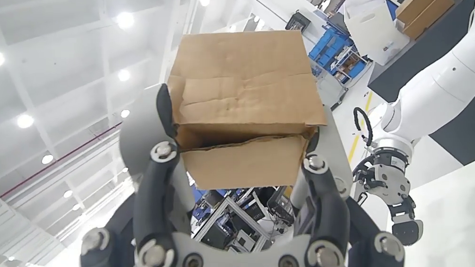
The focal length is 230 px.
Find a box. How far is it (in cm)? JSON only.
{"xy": [246, 103], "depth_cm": 11.2}
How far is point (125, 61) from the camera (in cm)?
649.5
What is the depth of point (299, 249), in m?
0.064
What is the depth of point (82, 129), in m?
6.529
